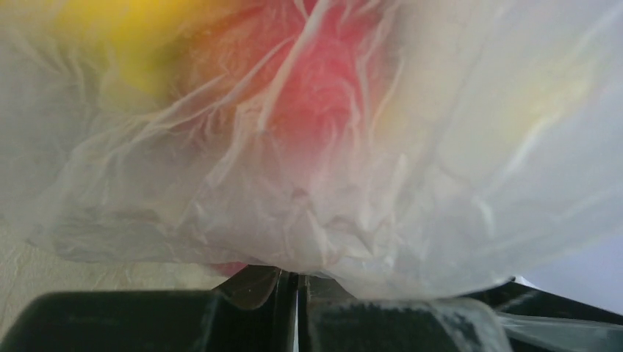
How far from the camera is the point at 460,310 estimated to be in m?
0.03

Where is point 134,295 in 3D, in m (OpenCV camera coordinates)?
(-0.019, 0.012, 0.032)

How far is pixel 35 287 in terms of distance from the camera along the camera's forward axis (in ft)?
0.48

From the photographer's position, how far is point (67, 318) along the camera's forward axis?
1.20 inches

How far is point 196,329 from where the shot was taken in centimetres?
3.2

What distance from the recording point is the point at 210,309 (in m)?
0.04

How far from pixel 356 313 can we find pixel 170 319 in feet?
0.06

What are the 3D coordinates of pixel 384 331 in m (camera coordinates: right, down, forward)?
(0.007, 0.015, 0.030)

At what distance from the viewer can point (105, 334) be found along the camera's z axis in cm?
3.0

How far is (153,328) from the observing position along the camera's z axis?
1.19 inches

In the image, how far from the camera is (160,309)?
31 millimetres

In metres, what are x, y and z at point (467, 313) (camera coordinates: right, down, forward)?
(0.015, 0.014, 0.032)

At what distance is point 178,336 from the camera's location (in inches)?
1.18
